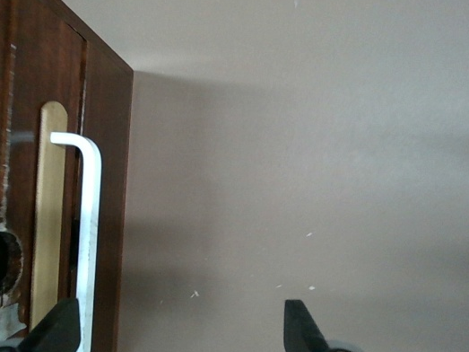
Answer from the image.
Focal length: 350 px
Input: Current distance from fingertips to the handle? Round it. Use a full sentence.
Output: The distance from the fingertips to the handle is 0.12 m.
